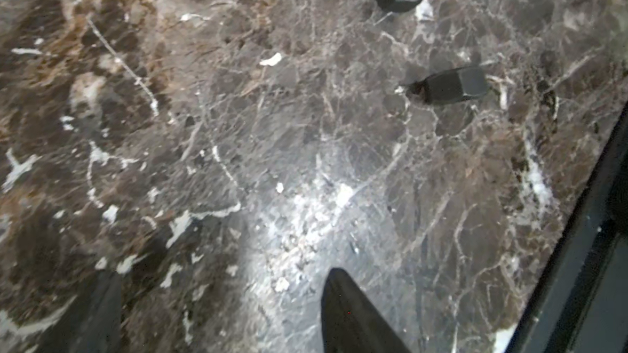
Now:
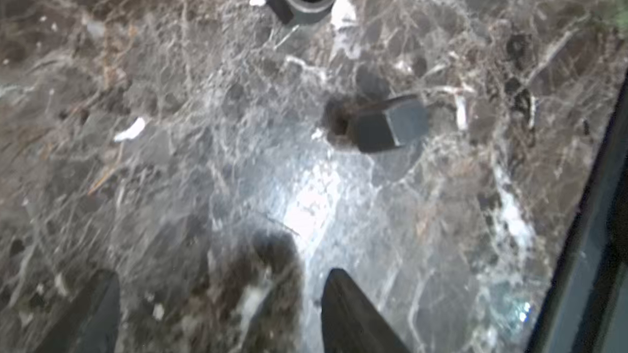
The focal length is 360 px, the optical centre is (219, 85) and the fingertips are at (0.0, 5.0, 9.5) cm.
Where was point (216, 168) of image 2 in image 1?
[327, 98]
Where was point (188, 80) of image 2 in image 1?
[313, 34]
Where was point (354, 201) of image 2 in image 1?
[421, 142]
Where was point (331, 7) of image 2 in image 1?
[420, 1]
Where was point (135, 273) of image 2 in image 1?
[266, 157]
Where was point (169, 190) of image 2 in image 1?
[294, 106]
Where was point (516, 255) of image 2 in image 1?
[537, 208]
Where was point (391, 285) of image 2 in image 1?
[444, 208]
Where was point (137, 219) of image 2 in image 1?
[271, 121]
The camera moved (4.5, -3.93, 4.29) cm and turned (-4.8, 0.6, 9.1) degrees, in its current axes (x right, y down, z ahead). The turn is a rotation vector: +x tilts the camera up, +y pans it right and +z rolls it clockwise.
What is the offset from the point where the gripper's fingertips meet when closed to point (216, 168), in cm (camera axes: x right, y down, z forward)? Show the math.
Same point in image 1: (327, 98)
Lens distortion: small
With the camera's turn undone = (327, 98) rotated by (4.8, -0.6, -9.1) degrees = (321, 51)
Disparity in y = 51 - 168 = -117 px
Pixels from centre = 51 - 85 = -34 px
Depth = (focal length * move down - pixels from centre * move ahead) / disparity = (360 * (-3.93) - (-34) * 4.29) / (-117) = (-1414.8 - (-145.86)) / (-117) = -1268.94 / (-117) = 10.8 cm
Right of the camera ~ -0.1 cm
Down from the camera ~ 2.3 cm
Offset = (right, down, depth) - fingertips = (-0.1, 2.3, 10.8) - (0.0, 5.0, 9.5) = (-0.1, -2.7, 1.3) cm
Would the fingertips close on that exact spot? no
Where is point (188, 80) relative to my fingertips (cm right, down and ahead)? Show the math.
Same point in image 1: (313, 34)
Lens distortion: small
With the camera's turn undone = (313, 34) rotated by (4.8, -0.6, -9.1) degrees = (299, -11)
Disparity in x = 299 - 188 = 111 px
Pixels from centre = 299 - 219 = 80 px
Depth = (focal length * move right - pixels from centre * move ahead) / disparity = (360 * 4.5 - 80 * 4.29) / 111 = (1620 - 343.2) / 111 = 1276.8 / 111 = 11.5 cm
Right of the camera = (x - centre x) * depth / focal length = (188 - 219) * 11.5 / 360 = -1.0 cm
Down from the camera = (y - centre y) * depth / focal length = (80 - 85) * 11.5 / 360 = -0.2 cm
Offset = (right, down, depth) - fingertips = (-1.0, -0.2, 11.5) - (0.0, 5.0, 9.5) = (-1.0, -5.2, 2.0) cm
Would the fingertips close on that exact spot? no
